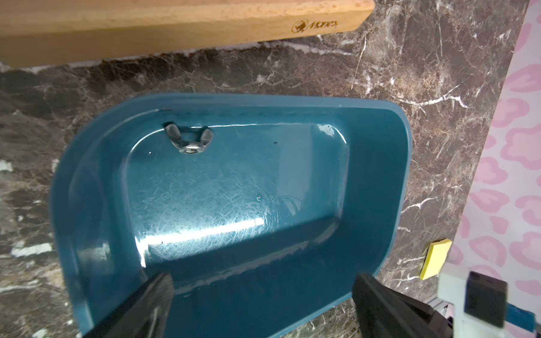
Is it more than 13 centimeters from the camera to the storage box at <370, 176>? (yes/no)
yes

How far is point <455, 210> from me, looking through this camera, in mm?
450 millimeters

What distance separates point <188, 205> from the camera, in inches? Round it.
6 inches

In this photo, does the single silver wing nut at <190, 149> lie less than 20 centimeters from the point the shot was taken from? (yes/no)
yes

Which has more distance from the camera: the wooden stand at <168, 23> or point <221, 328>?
point <221, 328>

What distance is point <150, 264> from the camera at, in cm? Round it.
16 centimeters

